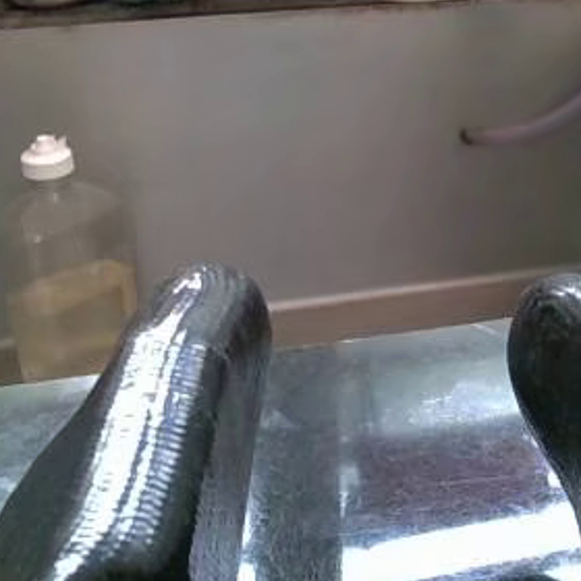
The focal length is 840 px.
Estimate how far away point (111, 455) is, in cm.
6.2
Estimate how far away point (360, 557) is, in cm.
10.5
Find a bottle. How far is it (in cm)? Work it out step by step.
Location: (71, 247)
Edge pixels: (11, 258), (131, 258)
Span in the image = 131 - 11 = 120 px
Actual span ~ 7.2 cm
Depth = focal length * actual span / span in the image = 840 * 7.2 / 120 = 50.4 cm
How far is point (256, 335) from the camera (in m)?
0.09
